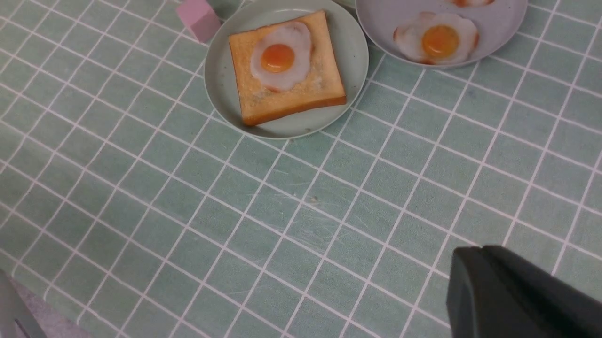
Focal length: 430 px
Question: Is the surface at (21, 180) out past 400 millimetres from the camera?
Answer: yes

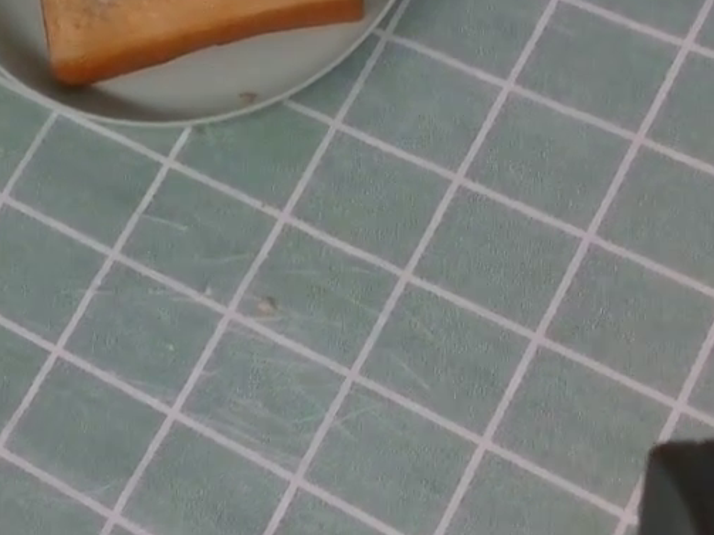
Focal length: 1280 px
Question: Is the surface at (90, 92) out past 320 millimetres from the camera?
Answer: yes

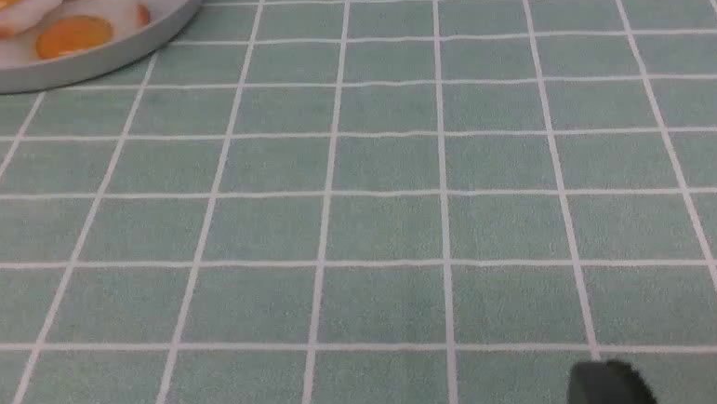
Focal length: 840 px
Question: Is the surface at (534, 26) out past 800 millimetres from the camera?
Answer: no

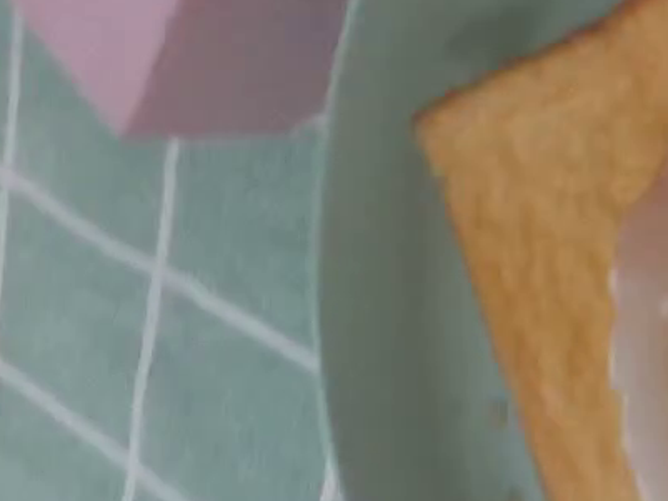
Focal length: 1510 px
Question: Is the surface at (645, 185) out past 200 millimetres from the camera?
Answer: no

